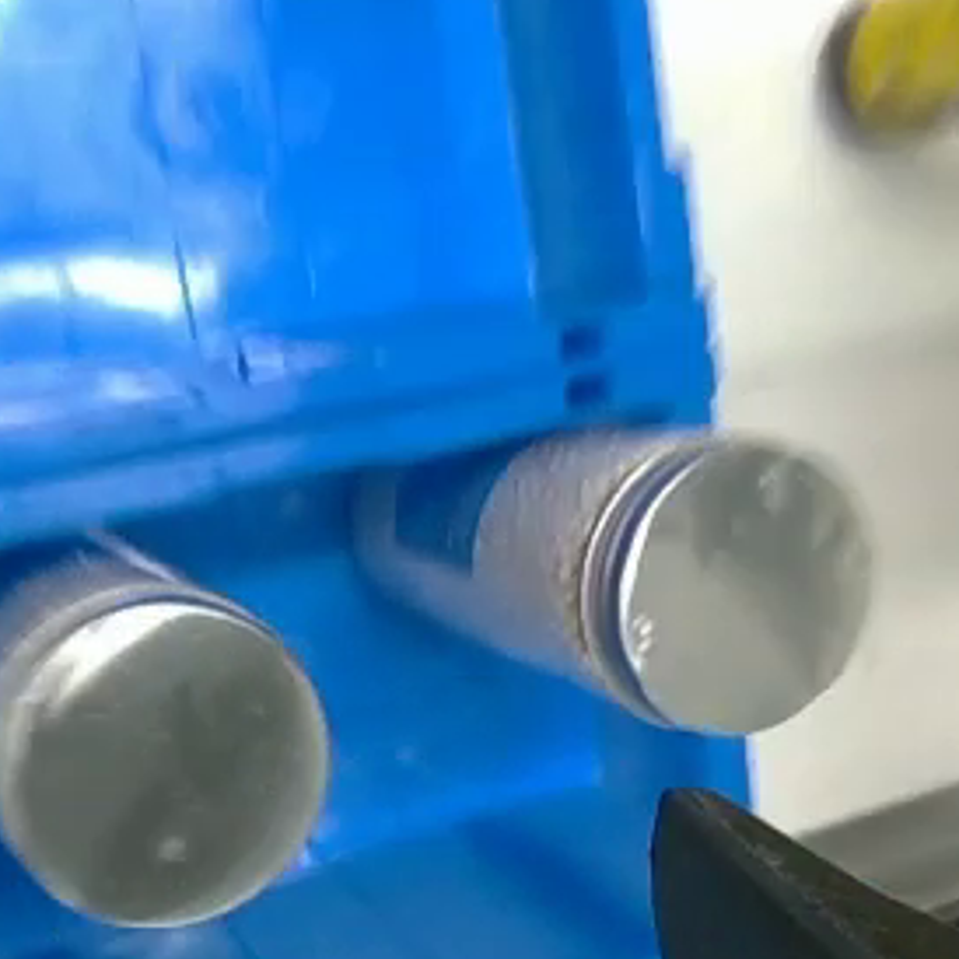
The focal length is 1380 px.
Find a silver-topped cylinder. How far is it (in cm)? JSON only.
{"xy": [670, 568], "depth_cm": 25.9}
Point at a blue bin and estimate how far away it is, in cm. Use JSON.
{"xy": [141, 176], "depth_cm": 36.1}
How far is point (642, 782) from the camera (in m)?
0.418
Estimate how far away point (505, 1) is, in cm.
37.8
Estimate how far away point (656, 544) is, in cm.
25.7
